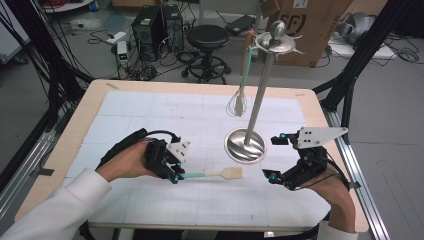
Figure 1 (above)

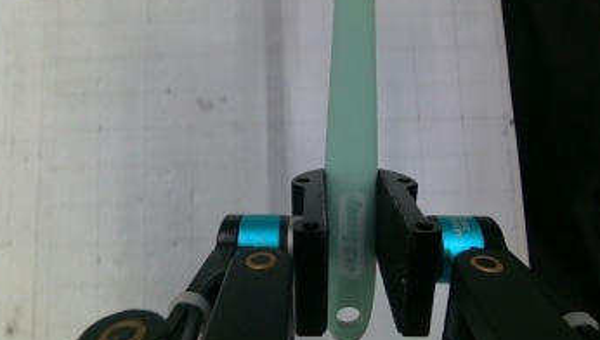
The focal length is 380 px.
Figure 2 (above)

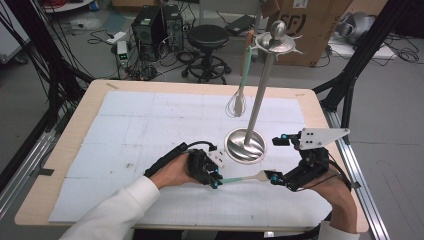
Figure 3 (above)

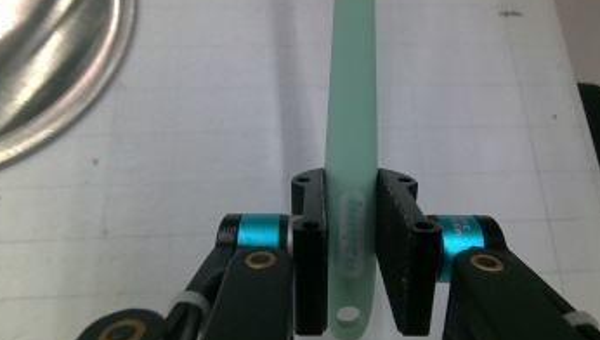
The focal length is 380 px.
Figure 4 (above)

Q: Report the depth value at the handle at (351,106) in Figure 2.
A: 96 millimeters
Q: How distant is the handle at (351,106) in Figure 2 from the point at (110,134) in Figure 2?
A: 151 millimeters
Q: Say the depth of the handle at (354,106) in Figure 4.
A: 92 millimeters
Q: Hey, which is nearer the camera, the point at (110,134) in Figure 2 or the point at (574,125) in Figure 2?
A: The point at (110,134) in Figure 2
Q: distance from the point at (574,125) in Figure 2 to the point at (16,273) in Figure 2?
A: 385 millimeters
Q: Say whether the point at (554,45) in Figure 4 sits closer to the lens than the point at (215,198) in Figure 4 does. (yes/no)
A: No
